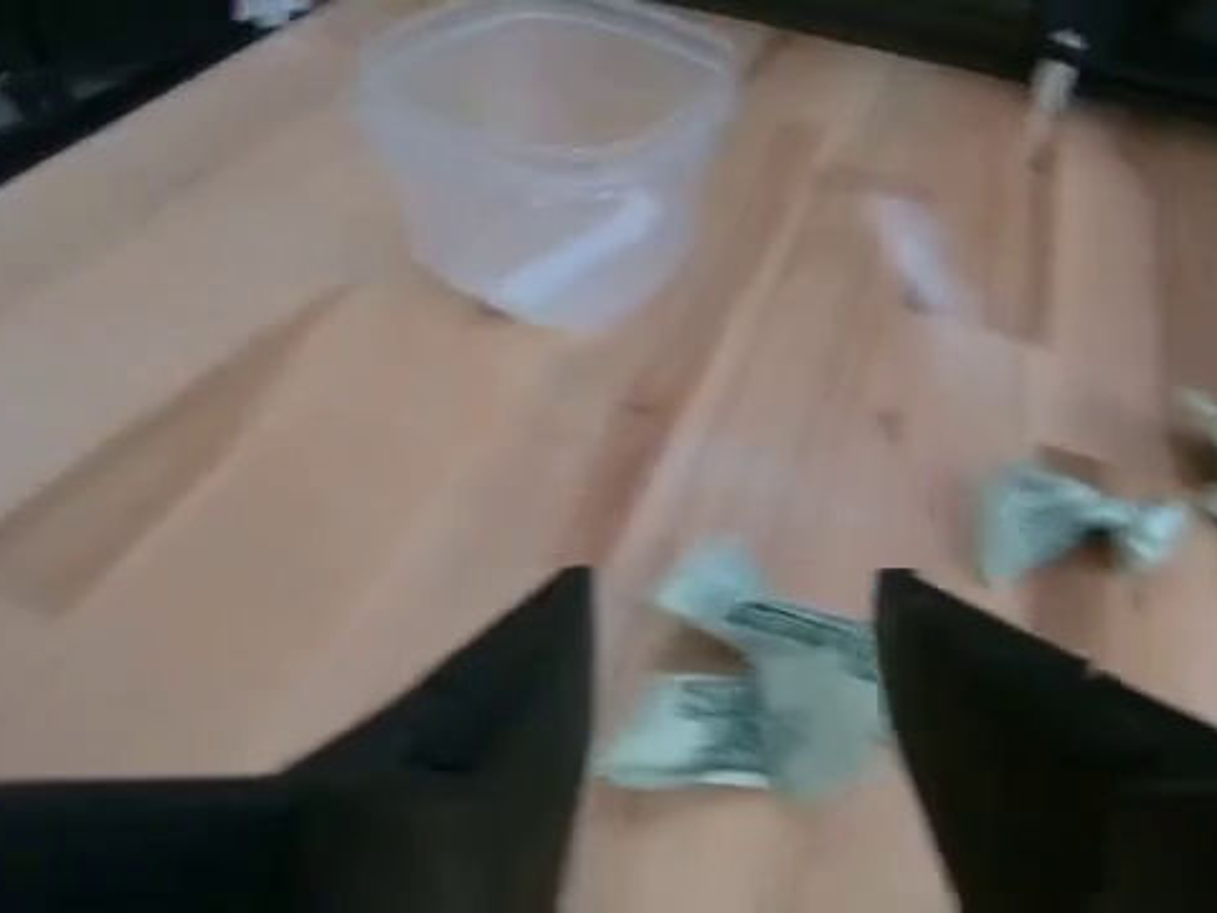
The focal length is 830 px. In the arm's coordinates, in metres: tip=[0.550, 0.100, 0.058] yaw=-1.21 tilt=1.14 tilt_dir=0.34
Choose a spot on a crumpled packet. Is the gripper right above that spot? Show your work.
Crumpled packet: pixel (754, 691)
Where the gripper would land: (706, 779)
Gap right in the picture: about 0.010 m
Gap up in the picture: about 0.017 m
Picture right, in the arm's axes = (cos(yaw), sin(yaw)) = (cos(-1.21), sin(-1.21)) = (0.353, -0.936)
Picture up, in the arm's axes = (-sin(yaw), cos(yaw)) = (0.936, 0.353)
Move = gap right * picture right + gap up * picture up = 0.010 * (0.353, -0.936) + 0.017 * (0.936, 0.353) = (0.019, -0.003) m
Target = tip + move = (0.550, 0.100) + (0.019, -0.003) = (0.569, 0.097) m
Length of the move = sqrt(0.019^2 + (-0.003)^2) = 0.019 m
Lined up (within 0.02 m)? 0.019 < 0.02, so yes
